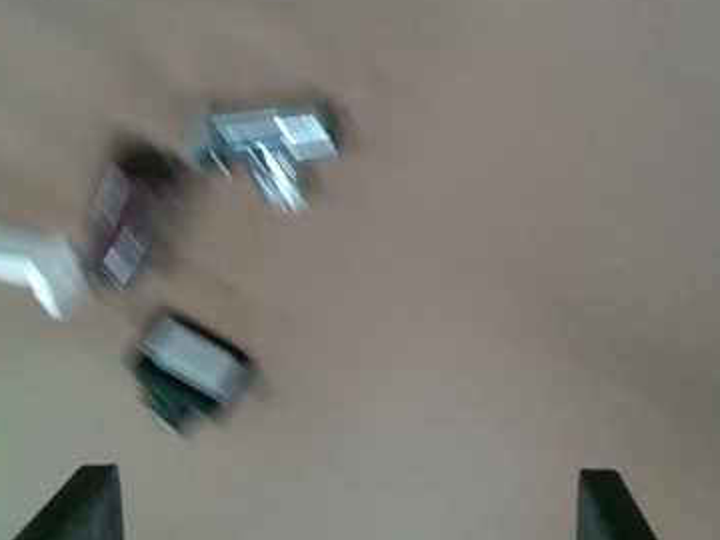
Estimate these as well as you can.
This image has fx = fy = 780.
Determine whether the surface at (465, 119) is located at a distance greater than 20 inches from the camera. No
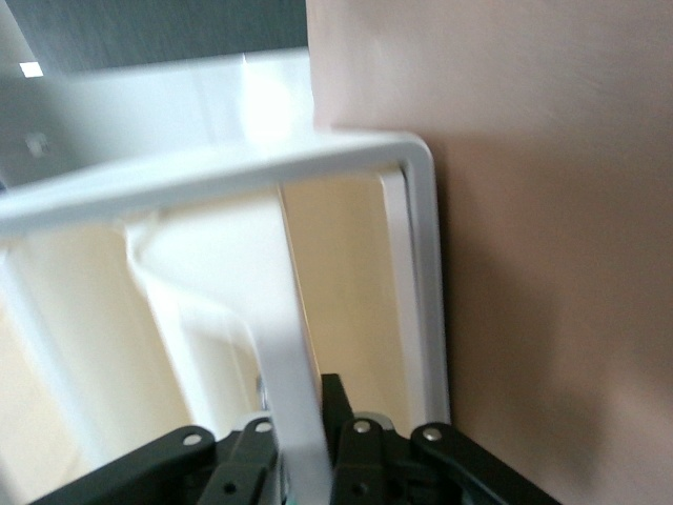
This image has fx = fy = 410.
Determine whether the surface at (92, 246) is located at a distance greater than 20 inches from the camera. No
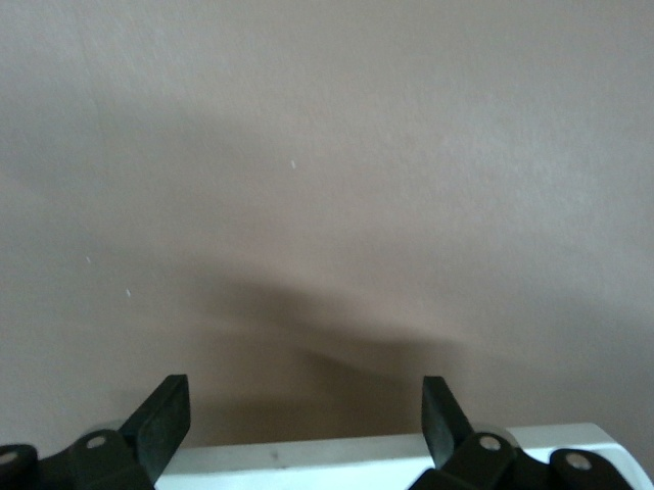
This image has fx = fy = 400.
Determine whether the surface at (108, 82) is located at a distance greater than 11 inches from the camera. No
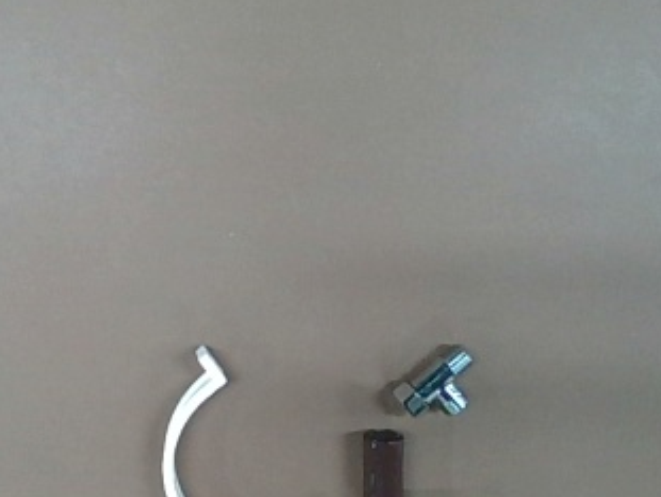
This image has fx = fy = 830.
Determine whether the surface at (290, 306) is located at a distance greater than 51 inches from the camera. No
